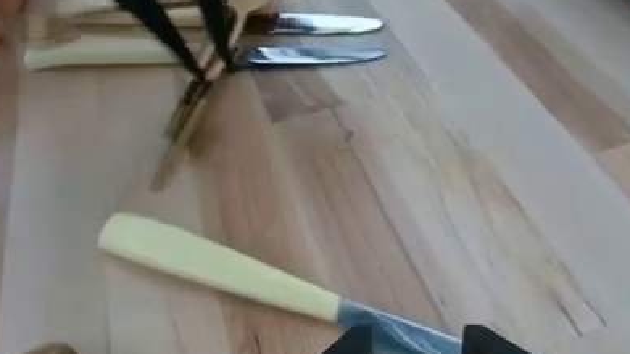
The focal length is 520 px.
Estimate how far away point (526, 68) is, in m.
0.284
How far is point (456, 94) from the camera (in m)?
0.276
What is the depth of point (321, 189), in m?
0.240
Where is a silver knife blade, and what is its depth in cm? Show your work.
Location: (258, 55)
Edge pixels: (239, 55), (384, 55)
Size in the image = 384 − 239 = 145 px
Real size ≈ 8.7 cm
Depth = focal length × real size ÷ size in the image = 520 × 8.7 ÷ 145 = 31.2 cm
